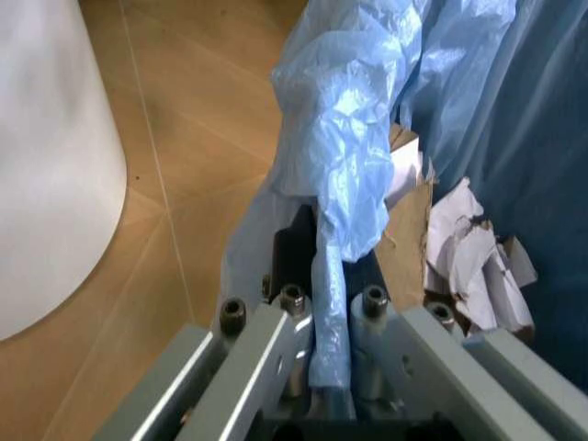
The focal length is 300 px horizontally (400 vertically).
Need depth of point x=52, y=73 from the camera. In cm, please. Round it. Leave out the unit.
24

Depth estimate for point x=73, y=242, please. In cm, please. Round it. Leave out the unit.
34

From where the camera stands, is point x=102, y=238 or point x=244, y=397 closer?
point x=244, y=397

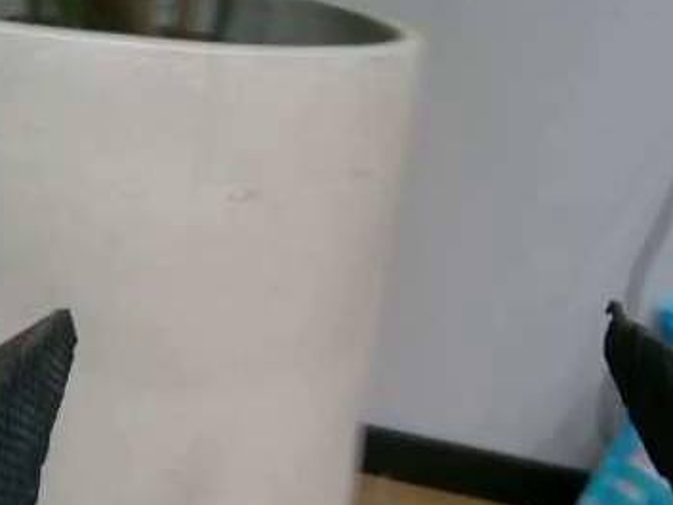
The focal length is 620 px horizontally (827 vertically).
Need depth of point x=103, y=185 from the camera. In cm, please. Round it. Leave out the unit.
27

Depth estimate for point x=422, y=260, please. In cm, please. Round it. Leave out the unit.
83

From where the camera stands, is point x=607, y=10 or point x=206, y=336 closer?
point x=206, y=336

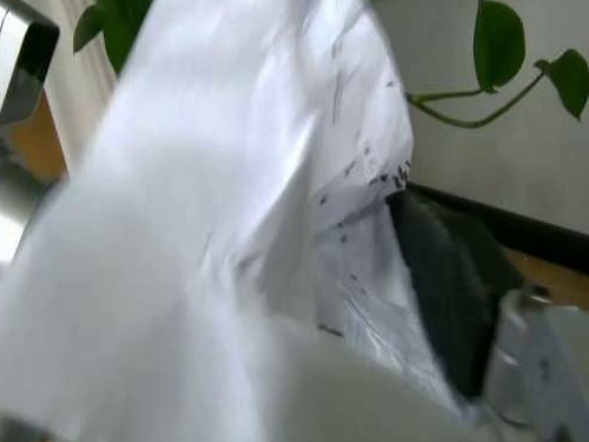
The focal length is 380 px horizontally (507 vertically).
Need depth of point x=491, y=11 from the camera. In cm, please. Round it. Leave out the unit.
36

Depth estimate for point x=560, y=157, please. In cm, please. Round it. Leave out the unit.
70

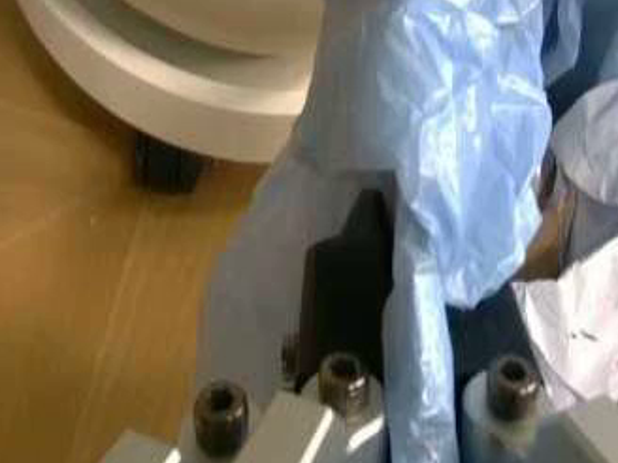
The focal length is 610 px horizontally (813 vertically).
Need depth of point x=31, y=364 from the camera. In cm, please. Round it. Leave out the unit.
42

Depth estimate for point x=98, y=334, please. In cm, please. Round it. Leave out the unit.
43

